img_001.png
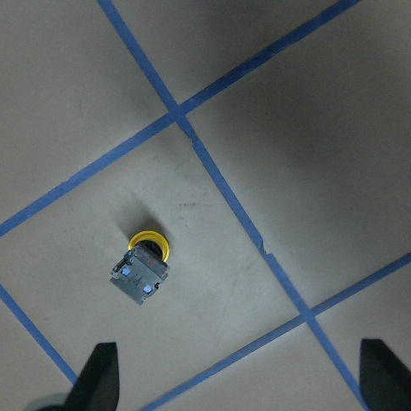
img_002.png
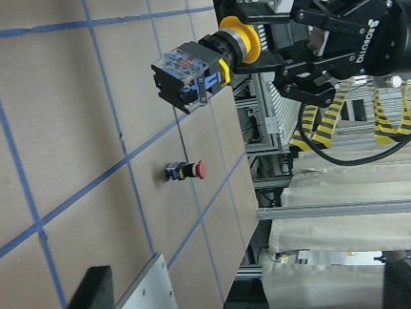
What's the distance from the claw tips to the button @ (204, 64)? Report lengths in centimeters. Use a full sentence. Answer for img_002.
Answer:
The Euclidean distance from the gripper fingertips to the button @ (204, 64) is 22.4 cm.
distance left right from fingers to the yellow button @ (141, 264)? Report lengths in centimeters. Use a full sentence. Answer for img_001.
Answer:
The lateral move that lines the hand up with the yellow button @ (141, 264) is 6.1 cm left.
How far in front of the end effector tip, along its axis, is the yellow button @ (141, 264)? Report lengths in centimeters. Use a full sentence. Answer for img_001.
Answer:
Along where the gripper points, the separation between its tips and the yellow button @ (141, 264) is 14.4 cm.
